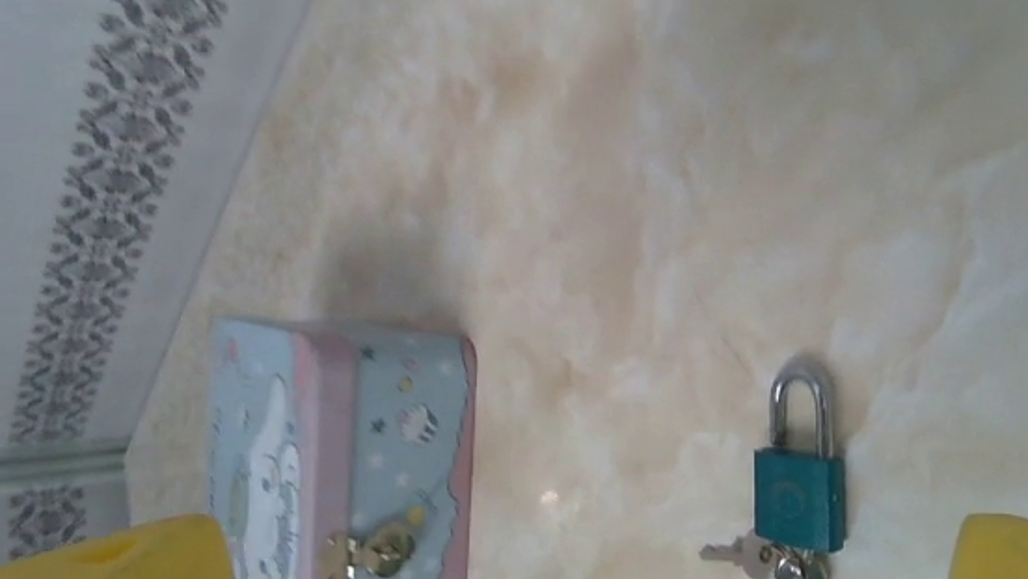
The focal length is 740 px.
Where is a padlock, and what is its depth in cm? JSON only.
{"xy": [799, 509], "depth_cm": 19.7}
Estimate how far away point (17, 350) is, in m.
0.706
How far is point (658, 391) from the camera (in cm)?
24.9
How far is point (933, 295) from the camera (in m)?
0.183
